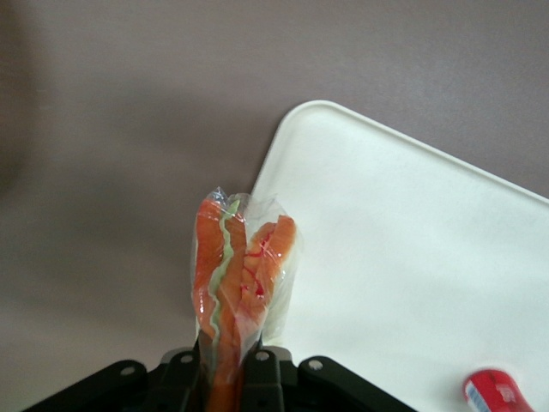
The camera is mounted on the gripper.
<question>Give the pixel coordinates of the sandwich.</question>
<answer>(240, 279)</answer>
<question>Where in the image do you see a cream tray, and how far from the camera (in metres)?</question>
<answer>(413, 257), 0.30 metres</answer>
